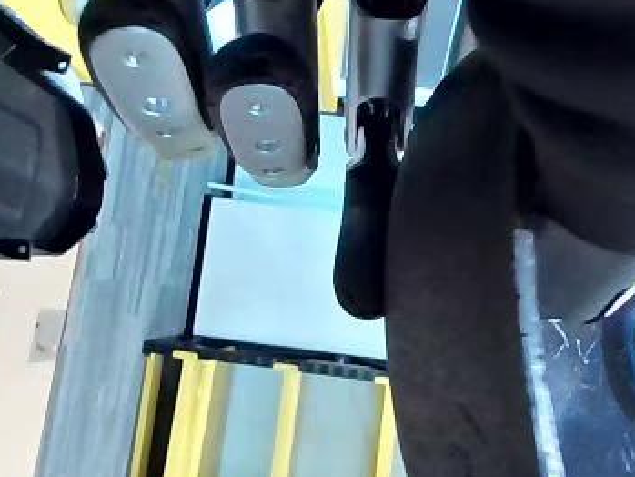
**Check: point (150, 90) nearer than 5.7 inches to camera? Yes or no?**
Yes.

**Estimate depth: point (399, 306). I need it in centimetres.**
~9.6 centimetres.

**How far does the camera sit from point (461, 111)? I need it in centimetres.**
~8.4 centimetres.

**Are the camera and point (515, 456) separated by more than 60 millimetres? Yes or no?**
Yes.

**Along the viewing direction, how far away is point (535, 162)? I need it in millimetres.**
~74 millimetres.

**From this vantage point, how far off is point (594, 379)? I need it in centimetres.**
~15.5 centimetres.

